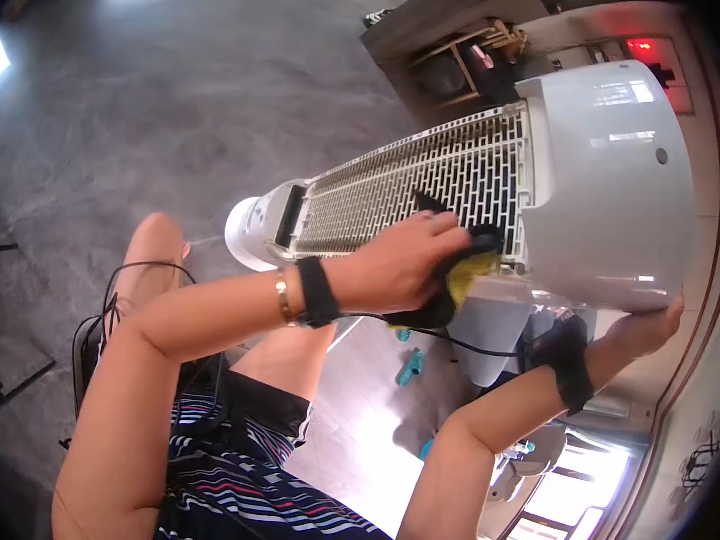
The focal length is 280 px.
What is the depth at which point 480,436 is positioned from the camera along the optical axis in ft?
0.861

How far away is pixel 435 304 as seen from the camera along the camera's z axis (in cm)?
25.7

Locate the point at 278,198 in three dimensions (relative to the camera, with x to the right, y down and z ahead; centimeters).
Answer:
(-18.4, -16.1, 59.1)

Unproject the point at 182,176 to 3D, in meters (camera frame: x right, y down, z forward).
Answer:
(-0.602, -0.315, 0.762)

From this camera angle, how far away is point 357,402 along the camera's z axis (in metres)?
1.282

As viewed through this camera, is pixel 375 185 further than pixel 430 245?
Yes

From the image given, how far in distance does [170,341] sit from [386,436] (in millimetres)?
1559

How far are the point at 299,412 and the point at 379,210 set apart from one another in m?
0.393

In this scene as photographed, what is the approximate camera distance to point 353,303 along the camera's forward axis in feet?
0.751

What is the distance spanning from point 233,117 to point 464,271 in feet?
3.265

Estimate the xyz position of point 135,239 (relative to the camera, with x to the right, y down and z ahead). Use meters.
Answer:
(-0.394, -0.049, 0.367)

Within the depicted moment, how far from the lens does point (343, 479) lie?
122.3 cm

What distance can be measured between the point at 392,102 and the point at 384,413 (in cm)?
171.2

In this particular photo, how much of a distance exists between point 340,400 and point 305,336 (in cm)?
85.4

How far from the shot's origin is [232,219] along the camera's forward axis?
870 mm

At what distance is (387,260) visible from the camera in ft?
0.738

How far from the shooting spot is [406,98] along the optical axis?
1.321 m

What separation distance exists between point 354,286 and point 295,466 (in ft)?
4.510

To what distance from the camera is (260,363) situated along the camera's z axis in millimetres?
472
